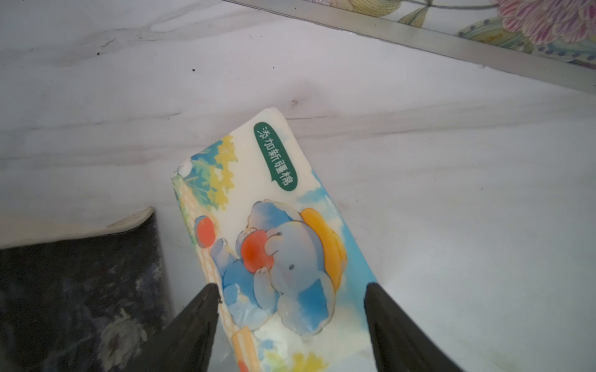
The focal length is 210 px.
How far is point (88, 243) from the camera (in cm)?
15.1
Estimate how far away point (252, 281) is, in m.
0.11
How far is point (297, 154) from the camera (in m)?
0.13
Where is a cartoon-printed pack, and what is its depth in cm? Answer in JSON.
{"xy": [280, 256], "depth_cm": 11.0}
